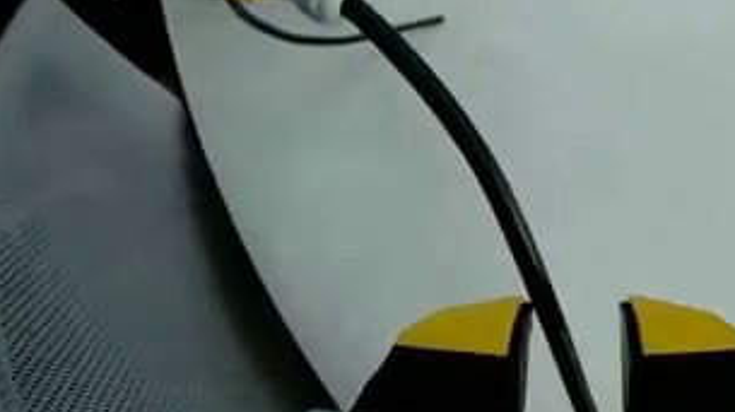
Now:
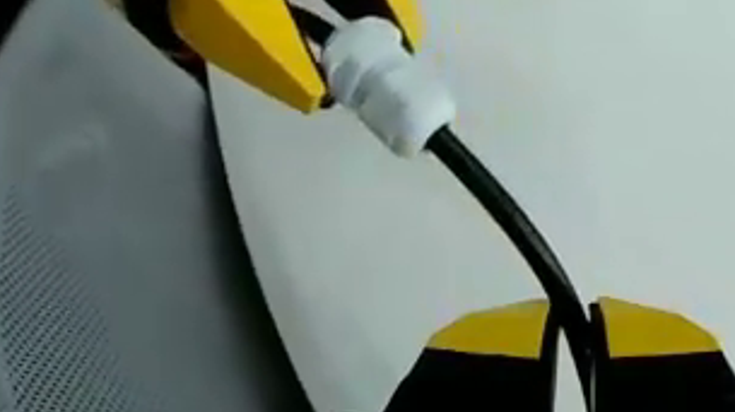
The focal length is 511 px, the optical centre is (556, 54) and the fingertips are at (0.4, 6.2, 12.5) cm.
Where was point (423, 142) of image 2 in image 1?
[341, 1]
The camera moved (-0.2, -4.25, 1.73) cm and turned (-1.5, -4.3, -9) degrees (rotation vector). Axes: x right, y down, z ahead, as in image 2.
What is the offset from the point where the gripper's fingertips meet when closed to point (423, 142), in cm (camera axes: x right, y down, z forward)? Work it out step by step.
Match in image 1: (341, 1)
Lens distortion: large, but it has little effect on this depth
With the camera's turn undone = (341, 1) rotated by (1.5, 4.3, 9) degrees = (396, -40)
Parallax in y = -40 - 142 = -182 px
Pixels from centre = -40 - 54 = -94 px
Depth = (focal length · move down - pixels from centre · move ahead) / parallax = (511 · (-4.25) - (-94) · 1.73) / (-182) = (-2171.75 - (-162.62)) / (-182) = -2009.13 / (-182) = 11.0 cm
Right of the camera ≈ -3.0 cm
Down from the camera ≈ 2.0 cm
Offset = (right, down, depth) - fingertips = (-3.0, 2.0, 11.0) - (0.4, 6.2, 12.5) = (-3.4, -4.2, -1.5) cm
Would the fingertips close on that exact spot? no
